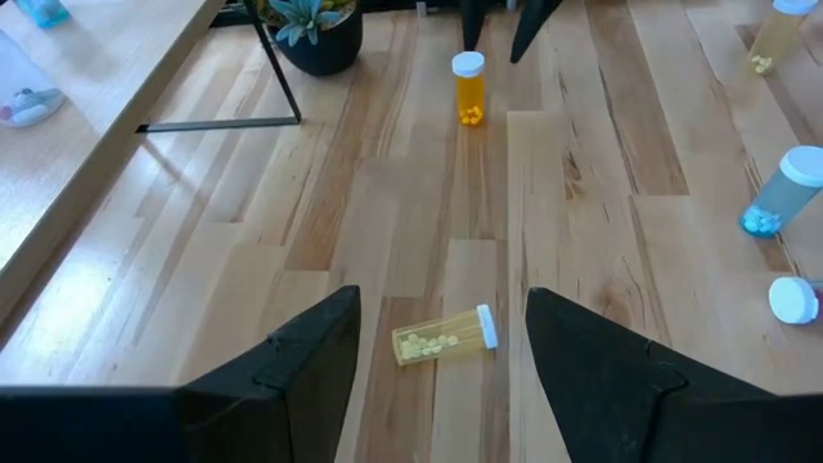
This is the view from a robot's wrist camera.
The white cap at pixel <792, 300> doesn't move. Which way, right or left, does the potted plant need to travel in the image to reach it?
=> right
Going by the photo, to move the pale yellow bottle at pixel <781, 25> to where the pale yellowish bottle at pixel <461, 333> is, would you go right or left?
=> left
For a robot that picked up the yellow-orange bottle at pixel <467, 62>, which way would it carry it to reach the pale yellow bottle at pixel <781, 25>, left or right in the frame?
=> right
